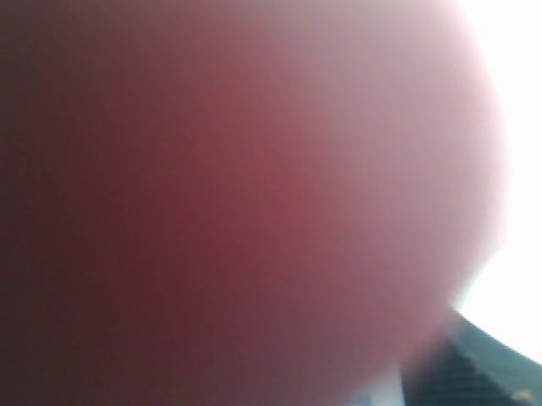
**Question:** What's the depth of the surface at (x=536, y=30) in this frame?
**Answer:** Maybe 15.1 centimeters.

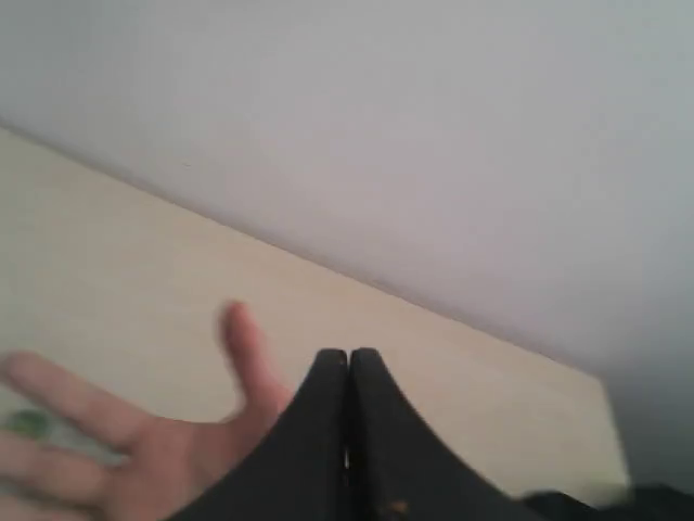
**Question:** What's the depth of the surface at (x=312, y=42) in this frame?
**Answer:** Maybe 42.6 centimeters.

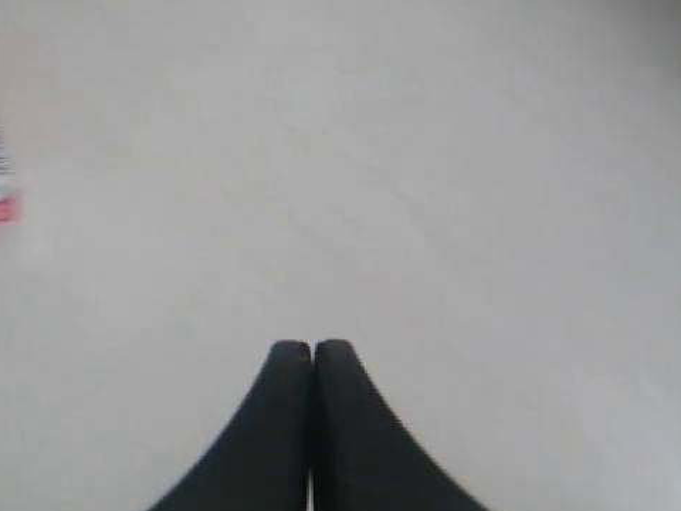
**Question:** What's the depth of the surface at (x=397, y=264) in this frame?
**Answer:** Maybe 27.5 centimeters.

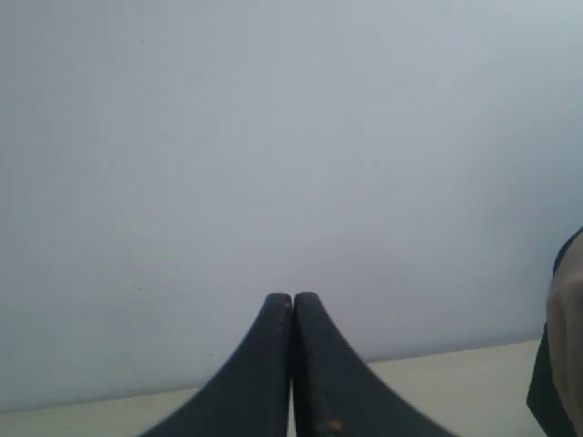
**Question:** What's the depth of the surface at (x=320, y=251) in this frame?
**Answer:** Maybe 68.5 centimeters.

